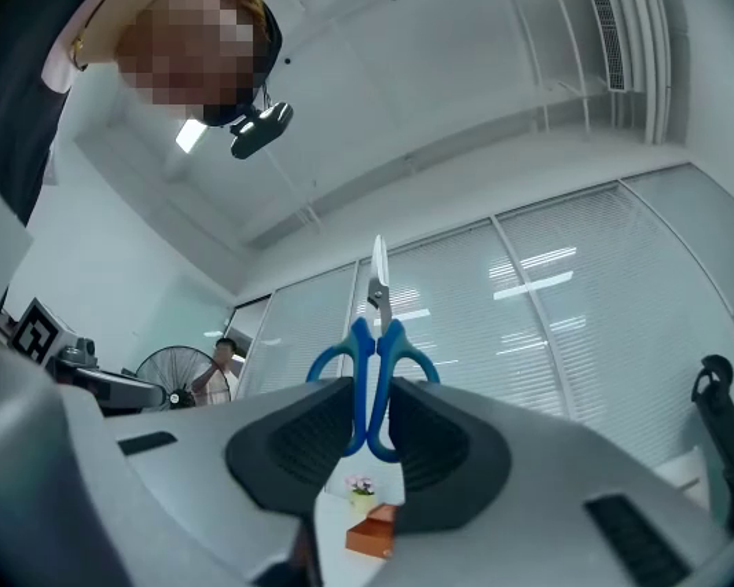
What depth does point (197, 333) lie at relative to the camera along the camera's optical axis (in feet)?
6.728

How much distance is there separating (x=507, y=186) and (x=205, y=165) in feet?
10.847

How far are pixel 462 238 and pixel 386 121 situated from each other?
56.18 inches

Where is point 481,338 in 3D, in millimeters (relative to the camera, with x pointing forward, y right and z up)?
(931, 555, -226)

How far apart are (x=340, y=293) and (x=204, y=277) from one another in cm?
199.0

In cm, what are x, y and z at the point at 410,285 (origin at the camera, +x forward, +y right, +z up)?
(134.5, 28.3, 5.3)

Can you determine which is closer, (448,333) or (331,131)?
(448,333)

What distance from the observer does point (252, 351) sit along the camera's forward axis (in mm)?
1746

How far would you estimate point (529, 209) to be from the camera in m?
1.143

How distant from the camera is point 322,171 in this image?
2.130 metres

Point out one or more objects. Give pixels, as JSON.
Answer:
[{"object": "container", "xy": [373, 535]}]

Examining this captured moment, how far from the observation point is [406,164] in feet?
6.813

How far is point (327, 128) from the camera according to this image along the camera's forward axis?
5.738 feet

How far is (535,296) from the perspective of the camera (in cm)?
87.7

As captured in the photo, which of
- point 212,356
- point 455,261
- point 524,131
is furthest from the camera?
point 212,356

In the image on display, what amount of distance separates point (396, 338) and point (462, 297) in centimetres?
111.0

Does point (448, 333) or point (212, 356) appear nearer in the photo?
point (448, 333)

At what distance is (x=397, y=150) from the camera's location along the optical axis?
6.099 ft
